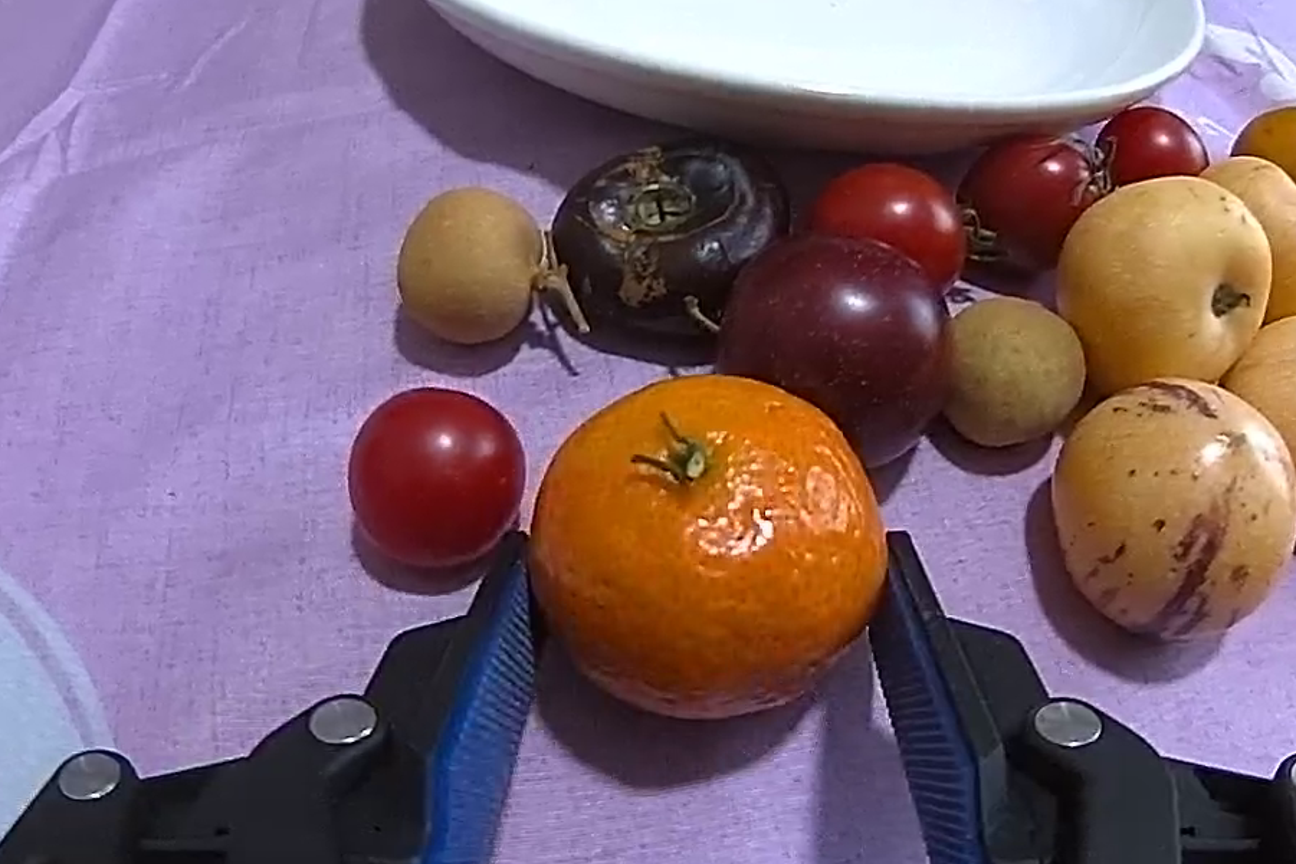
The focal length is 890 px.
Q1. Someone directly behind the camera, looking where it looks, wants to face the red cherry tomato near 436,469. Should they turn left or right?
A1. Left.

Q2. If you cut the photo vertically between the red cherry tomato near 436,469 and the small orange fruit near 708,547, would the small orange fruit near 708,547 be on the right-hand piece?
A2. Yes.

